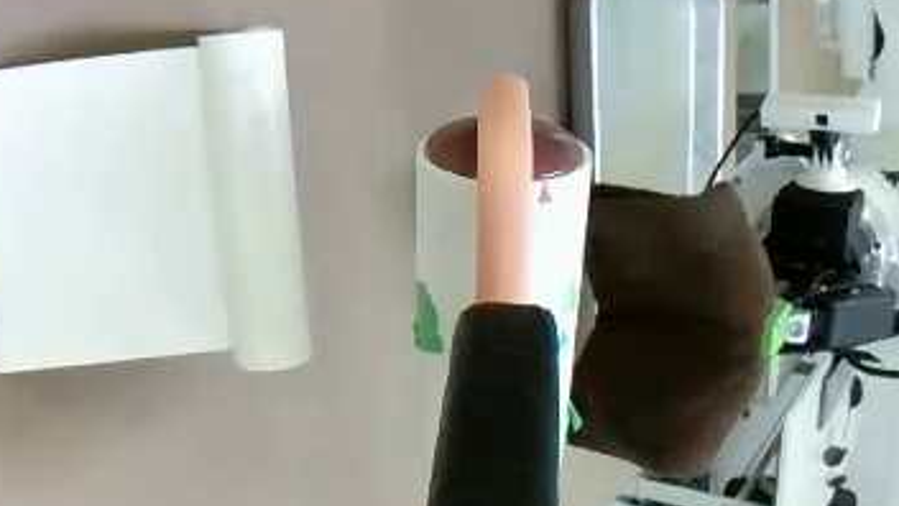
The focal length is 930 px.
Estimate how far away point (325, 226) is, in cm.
43.8
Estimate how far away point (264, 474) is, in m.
0.424
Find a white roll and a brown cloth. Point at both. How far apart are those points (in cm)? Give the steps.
White roll: pixel (243, 65), depth ≈ 26.6 cm
Brown cloth: pixel (670, 369), depth ≈ 46.1 cm
Gap across the image ≈ 20.9 cm
Depth gap = 46.1 − 26.6 = 19.5 cm
Total distance = √(gap across the image² + depth gap²) = √(20.9² + 19.5²) = 28.6 cm
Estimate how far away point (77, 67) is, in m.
0.274
